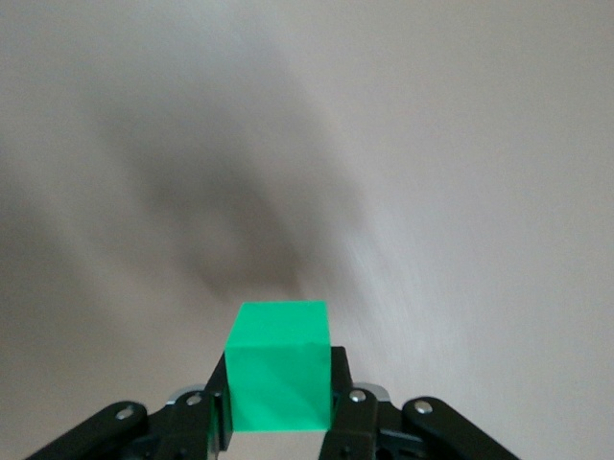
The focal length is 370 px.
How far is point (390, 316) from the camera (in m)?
0.222
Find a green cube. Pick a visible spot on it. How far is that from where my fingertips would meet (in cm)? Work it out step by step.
Where the fingertips would meet: pixel (284, 366), depth ≈ 16.4 cm
Green cube: pixel (278, 367), depth ≈ 12.7 cm
Forward = object depth - fingertip depth = 12.7 - 16.4 = -3.7 cm
Right of the fingertips ≈ 0.0 cm
Down from the fingertips ≈ -1.3 cm
Total distance = sqrt(forward^2 + right^2 + down^2) = sqrt((-3.7)^2 + 0.0^2 + (-1.3)^2) = 3.9 cm
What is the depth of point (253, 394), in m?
0.127
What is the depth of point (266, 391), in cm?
12.8
